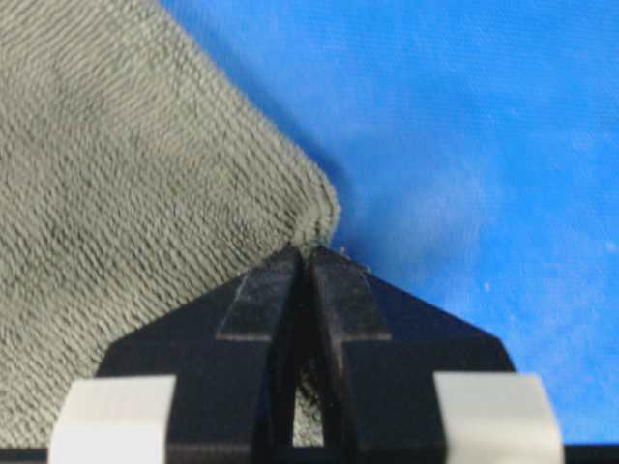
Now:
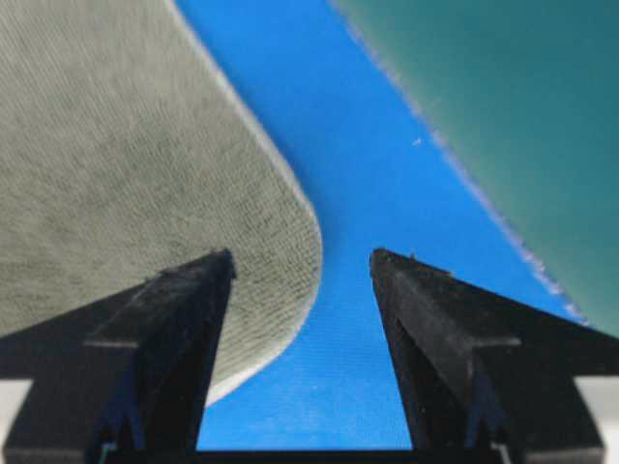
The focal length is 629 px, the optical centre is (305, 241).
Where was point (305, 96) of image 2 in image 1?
out of view
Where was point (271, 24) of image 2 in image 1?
out of view
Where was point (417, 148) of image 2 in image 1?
out of view
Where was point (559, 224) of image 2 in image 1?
out of view
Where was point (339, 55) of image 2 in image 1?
out of view
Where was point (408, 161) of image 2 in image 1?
out of view
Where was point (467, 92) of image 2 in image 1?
out of view
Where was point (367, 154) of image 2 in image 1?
out of view
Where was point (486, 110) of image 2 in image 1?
out of view
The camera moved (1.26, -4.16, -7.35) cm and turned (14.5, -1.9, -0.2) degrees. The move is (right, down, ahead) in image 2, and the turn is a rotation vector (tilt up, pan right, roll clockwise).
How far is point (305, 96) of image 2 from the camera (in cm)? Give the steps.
Same point in image 1: out of view, so can't triangulate
Depth by eye: about 26.7 cm
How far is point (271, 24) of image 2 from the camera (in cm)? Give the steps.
Same point in image 1: out of view, so can't triangulate
Depth by eye: about 26.9 cm
